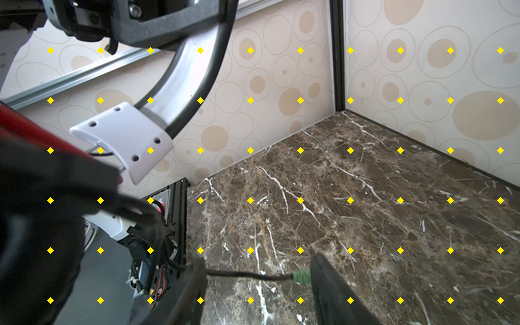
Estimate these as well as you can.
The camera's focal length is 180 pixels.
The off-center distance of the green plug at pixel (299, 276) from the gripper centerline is 0.084 m right.
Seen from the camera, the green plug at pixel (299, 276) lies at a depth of 0.365 m.
